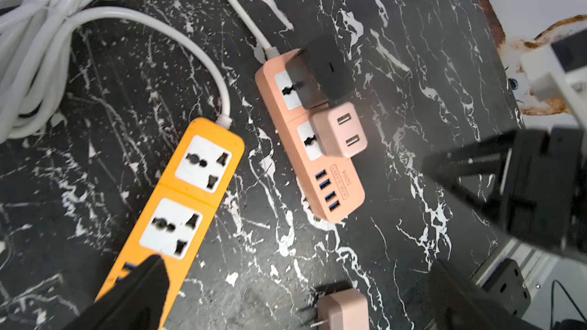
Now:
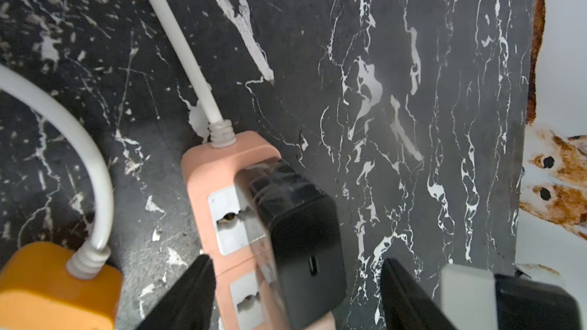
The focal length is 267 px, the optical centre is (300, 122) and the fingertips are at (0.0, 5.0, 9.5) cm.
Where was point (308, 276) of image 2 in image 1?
[329, 72]
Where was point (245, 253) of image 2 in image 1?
[301, 109]
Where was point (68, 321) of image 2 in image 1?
[224, 137]
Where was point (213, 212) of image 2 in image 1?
[278, 84]
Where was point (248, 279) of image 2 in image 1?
[306, 126]
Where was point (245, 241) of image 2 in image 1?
[299, 102]
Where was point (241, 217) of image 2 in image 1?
[293, 88]
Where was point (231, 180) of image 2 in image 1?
[284, 67]
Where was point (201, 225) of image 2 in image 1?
[274, 92]
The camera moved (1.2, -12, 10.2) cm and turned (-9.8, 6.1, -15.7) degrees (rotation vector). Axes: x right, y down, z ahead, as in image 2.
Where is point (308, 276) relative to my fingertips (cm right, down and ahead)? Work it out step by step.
Match in image 1: (329, 72)
Lens distortion: small
With the camera's turn undone = (329, 72) rotated by (9.8, -6.1, 15.7) degrees = (321, 30)
Parallax in y = 30 − 276 = -246 px
Pixels from centre = 30 − 122 = -92 px
Depth = (focal length × move down − pixels from centre × move ahead) ÷ parallax = (267 × (-12) − (-92) × 10.2) ÷ (-246) = (-3204 − (-938.4)) ÷ (-246) = -2265.6 ÷ (-246) = 9.2 cm
Right of the camera ≈ 0.3 cm
Down from the camera ≈ 4.9 cm
Offset = (right, down, depth) − fingertips = (0.3, 4.9, 9.2) − (0.0, 5.0, 9.5) = (0.3, -0.1, -0.3) cm
Would the fingertips close on that exact spot? yes
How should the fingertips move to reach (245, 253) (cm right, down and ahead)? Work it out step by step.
Match in image 1: (301, 109)
Lens distortion: small
With the camera's turn undone = (301, 109) rotated by (9.8, -6.1, 15.7) degrees = (282, 60)
Parallax in y = 60 − 253 = -193 px
Pixels from centre = 60 − 122 = -62 px
Depth = (focal length × move down − pixels from centre × move ahead) ÷ parallax = (267 × (-12) − (-62) × 10.2) ÷ (-193) = (-3204 − (-632.4)) ÷ (-193) = -2571.6 ÷ (-193) = 13.3 cm
Right of the camera ≈ -2.8 cm
Down from the camera ≈ 6.1 cm
Offset = (right, down, depth) − fingertips = (-2.8, 6.1, 13.3) − (0.0, 5.0, 9.5) = (-2.8, 1.1, 3.8) cm
Would the fingertips close on that exact spot? no
